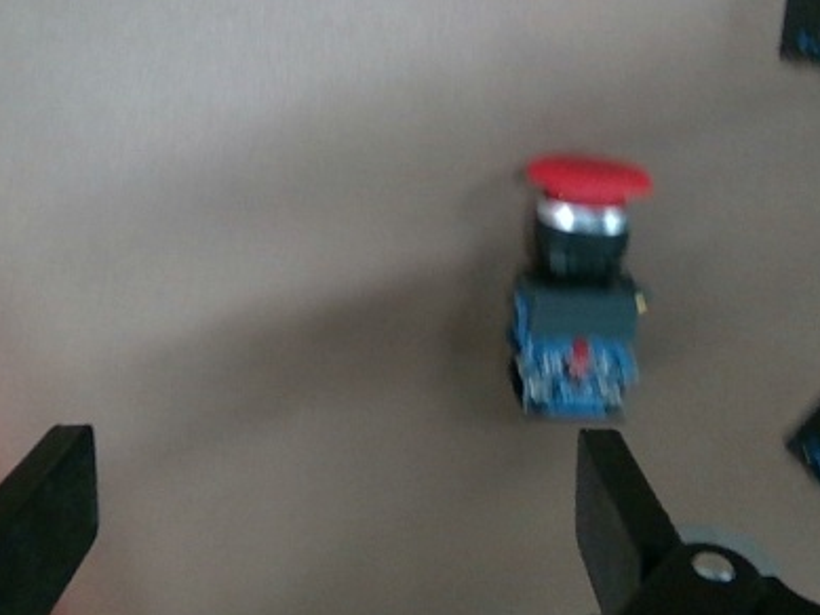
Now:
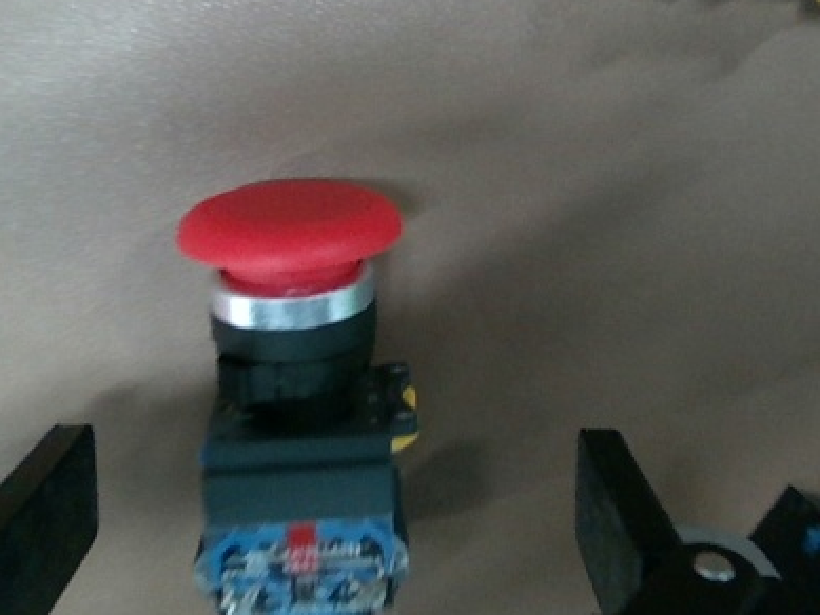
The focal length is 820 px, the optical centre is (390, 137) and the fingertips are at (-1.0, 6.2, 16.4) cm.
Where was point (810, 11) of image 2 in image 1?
out of view
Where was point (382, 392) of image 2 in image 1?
[623, 282]
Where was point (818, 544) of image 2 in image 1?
out of view
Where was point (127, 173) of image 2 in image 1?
[474, 138]
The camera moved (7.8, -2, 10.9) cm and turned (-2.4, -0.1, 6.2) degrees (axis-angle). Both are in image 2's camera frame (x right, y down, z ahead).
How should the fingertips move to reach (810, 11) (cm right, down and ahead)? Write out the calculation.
Match in image 1: out of view, so can't triangulate
Depth by eye: about 16.3 cm
Right of the camera = (x - centre x) * depth / focal length = (810 - 390) * 16.3 / 820 = 8.3 cm
Down from the camera = (y - centre y) * depth / focal length = (11 - 137) * 16.3 / 820 = -2.5 cm
From the fingertips = (right, down, depth) - fingertips = (8.3, -2.5, 16.3) - (-1.0, 6.2, 16.4) = (9.3, -8.7, -0.1) cm
Between the fingers? no
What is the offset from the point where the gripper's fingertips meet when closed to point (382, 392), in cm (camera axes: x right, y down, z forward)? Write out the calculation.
Match in image 1: (623, 282)
Lens distortion: small
Without the rotation = (623, 282) rotated by (2.4, 0.1, -6.2) degrees = (636, 221)
Parallax in x = 636 - 382 = 254 px
Pixels from centre = 636 - 390 = 246 px
Depth = (focal length * move right - pixels from centre * move ahead) / parallax = (820 * 7.8 - 246 * 10.9) / 254 = (6396 - 2681.4) / 254 = 3714.6 / 254 = 14.6 cm
Right of the camera = (x - centre x) * depth / focal length = (382 - 390) * 14.6 / 820 = -0.1 cm
Down from the camera = (y - centre y) * depth / focal length = (392 - 137) * 14.6 / 820 = 4.5 cm
From the fingertips = (right, down, depth) - fingertips = (-0.1, 4.5, 14.6) - (-1.0, 6.2, 16.4) = (0.9, -1.7, -1.8) cm
Between the fingers? maybe
